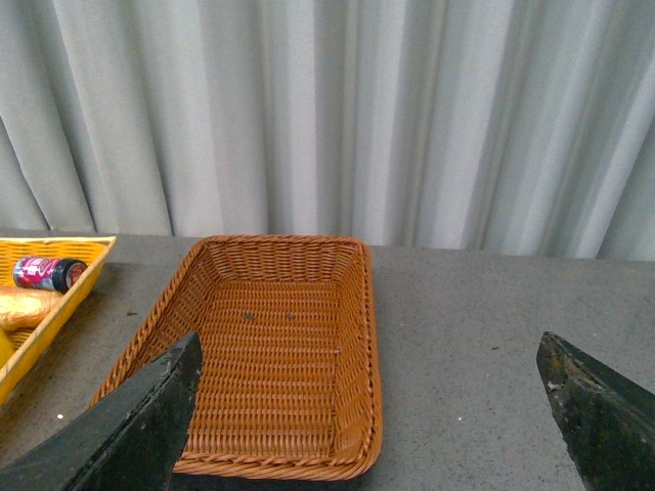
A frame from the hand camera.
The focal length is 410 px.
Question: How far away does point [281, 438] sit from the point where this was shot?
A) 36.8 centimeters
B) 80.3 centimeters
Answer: A)

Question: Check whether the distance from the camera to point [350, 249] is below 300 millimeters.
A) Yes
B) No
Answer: B)

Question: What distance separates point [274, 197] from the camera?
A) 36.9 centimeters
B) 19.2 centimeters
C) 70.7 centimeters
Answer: C)

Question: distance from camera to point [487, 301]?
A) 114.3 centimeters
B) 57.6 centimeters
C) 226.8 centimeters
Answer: B)

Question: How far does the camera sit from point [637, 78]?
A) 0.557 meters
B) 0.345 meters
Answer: A)

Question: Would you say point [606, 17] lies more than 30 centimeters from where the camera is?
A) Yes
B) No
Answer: A)

